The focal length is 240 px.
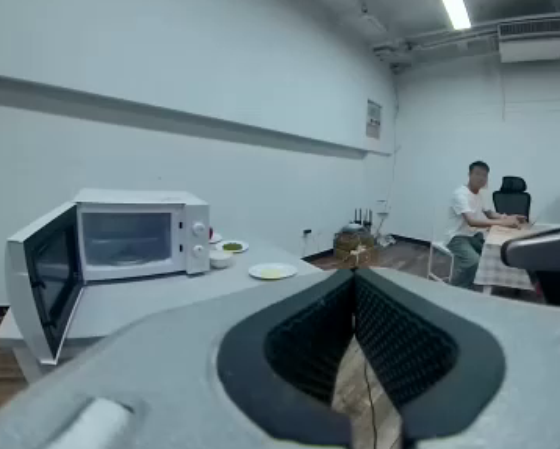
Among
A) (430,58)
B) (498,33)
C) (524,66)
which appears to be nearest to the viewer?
(498,33)

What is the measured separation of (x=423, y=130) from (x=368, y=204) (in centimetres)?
149.6

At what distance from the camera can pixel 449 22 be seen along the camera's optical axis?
1778mm

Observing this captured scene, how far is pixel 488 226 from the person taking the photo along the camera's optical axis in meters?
1.517

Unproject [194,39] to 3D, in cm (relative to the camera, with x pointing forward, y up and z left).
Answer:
(146.1, 129.2, 73.7)

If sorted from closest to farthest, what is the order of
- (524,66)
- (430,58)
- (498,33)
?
(498,33)
(524,66)
(430,58)

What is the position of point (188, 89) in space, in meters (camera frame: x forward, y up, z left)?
(1.573, 0.916, 0.720)

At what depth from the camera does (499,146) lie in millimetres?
2181

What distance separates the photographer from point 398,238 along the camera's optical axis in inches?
145.15

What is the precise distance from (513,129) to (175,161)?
3961 millimetres

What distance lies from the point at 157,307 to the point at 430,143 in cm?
374.3

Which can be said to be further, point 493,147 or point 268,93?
point 493,147

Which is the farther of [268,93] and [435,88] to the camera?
[435,88]

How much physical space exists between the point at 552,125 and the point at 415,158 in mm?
2140

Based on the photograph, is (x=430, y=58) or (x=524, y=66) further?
(x=430, y=58)

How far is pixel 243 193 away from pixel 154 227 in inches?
54.31

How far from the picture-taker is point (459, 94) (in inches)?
95.83

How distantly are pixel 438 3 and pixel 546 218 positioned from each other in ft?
10.597

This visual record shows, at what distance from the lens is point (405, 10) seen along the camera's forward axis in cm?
183.7

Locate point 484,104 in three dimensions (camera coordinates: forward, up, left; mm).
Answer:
(2192, 1584, -2832)

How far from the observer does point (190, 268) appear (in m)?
0.875

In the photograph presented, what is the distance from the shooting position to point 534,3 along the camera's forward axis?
0.856 meters

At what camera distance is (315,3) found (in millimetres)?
1888
